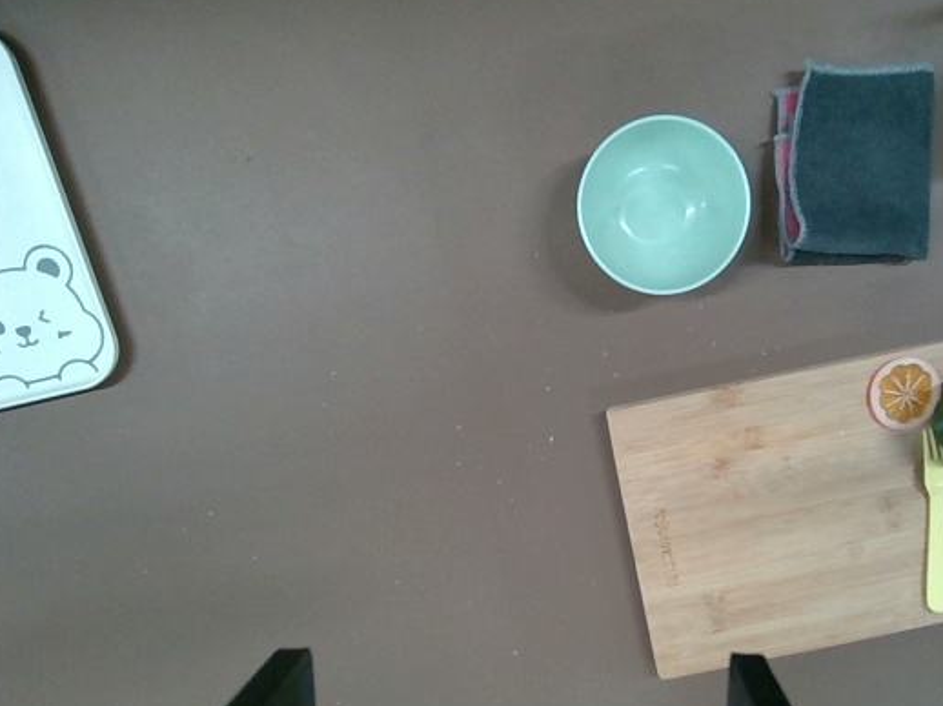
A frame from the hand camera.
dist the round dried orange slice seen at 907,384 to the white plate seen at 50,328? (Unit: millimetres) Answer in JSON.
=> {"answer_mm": 663}
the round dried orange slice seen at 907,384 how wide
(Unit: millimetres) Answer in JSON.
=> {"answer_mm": 56}
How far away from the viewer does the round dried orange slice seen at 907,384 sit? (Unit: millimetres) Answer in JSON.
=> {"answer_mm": 545}
